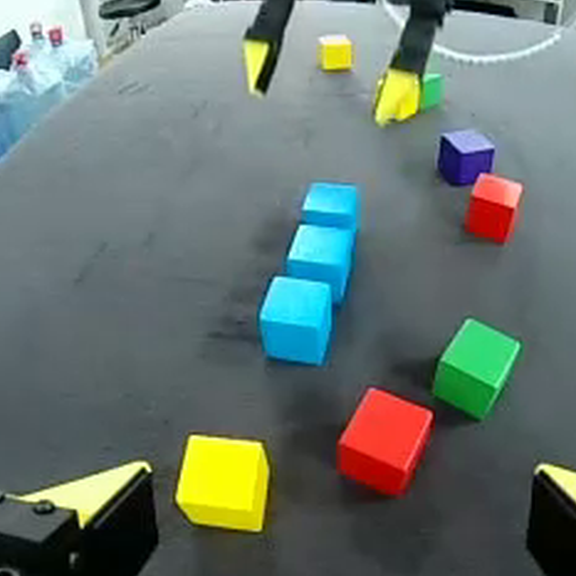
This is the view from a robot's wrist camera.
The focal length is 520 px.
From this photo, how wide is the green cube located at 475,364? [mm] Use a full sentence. The physical width of the green cube located at 475,364 comes out to 33 mm.
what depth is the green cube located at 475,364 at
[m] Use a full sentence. From the lens, the green cube located at 475,364 is about 0.23 m away.
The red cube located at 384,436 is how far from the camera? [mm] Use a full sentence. From the lens, the red cube located at 384,436 is about 205 mm away.
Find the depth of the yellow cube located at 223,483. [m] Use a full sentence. The yellow cube located at 223,483 lies at roughly 0.19 m from the camera.
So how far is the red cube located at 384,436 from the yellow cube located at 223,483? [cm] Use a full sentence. The segment joining the red cube located at 384,436 and the yellow cube located at 223,483 has a length of 7 cm.
